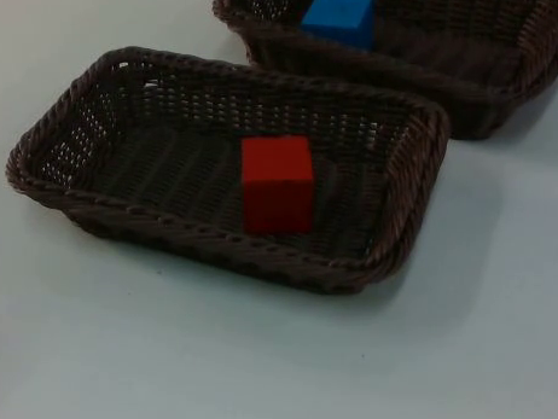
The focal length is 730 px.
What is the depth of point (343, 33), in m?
0.622
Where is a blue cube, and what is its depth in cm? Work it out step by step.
Pixel: (336, 16)
Opposite edges: (305, 18), (372, 22)
Size in the image = √((372 - 305)² + (22 - 18)²) = 67 px
True size ≈ 5.8 cm
Depth = focal length · true size / size in the image = 730 · 5.8 / 67 = 63.2 cm
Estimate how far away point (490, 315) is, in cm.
48.7
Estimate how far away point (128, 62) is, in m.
0.619
